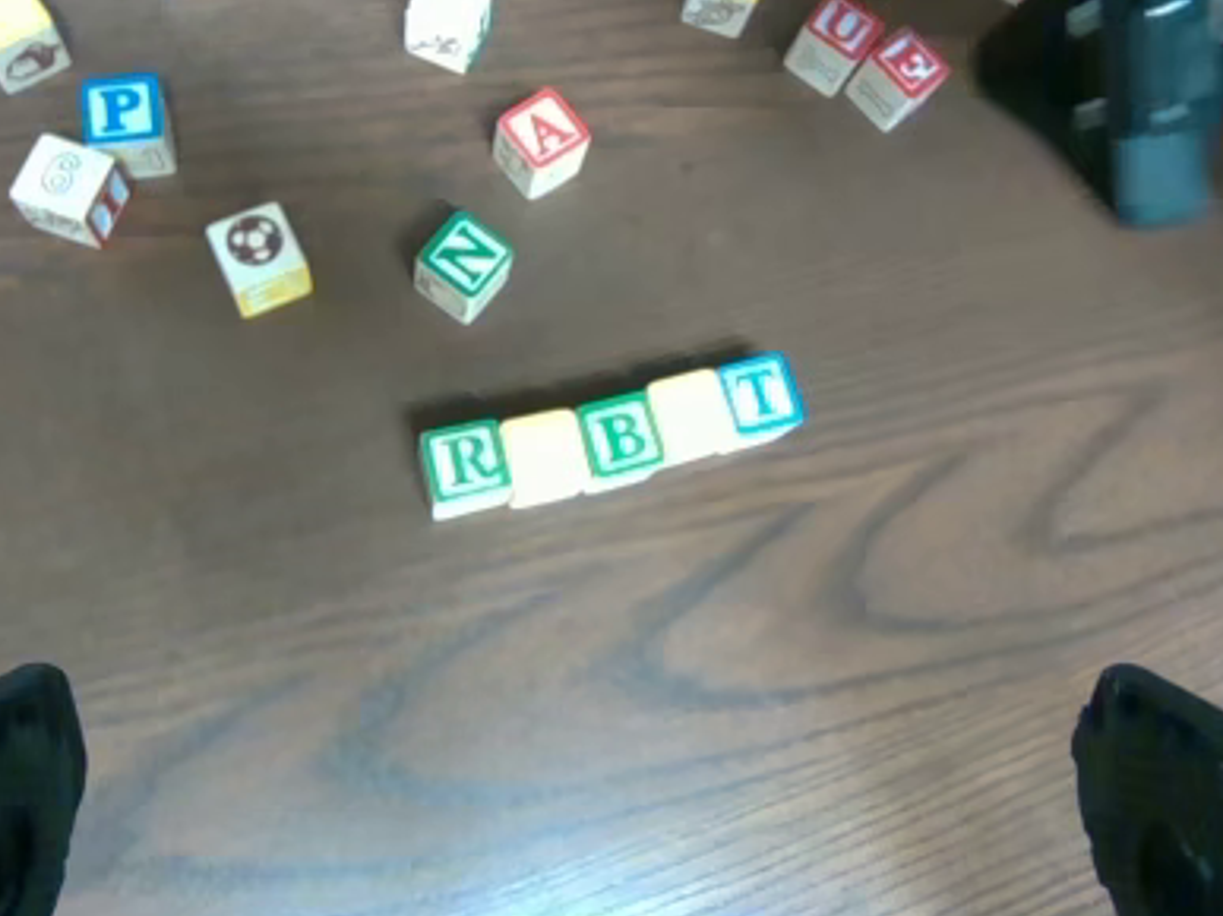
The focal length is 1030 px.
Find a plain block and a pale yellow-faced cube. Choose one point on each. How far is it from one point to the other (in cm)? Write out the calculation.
Plain block: pixel (257, 251), depth ≈ 40.0 cm
Pale yellow-faced cube: pixel (538, 437), depth ≈ 39.6 cm
Difference across the image ≈ 13.1 cm
Depth difference = 40.0 − 39.6 = 0.4 cm
Distance = √(difference across the image² + depth difference²) = √(13.1² + 0.4²) = 13.1 cm
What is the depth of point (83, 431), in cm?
39.8
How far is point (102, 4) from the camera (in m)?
0.455
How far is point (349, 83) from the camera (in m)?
0.463
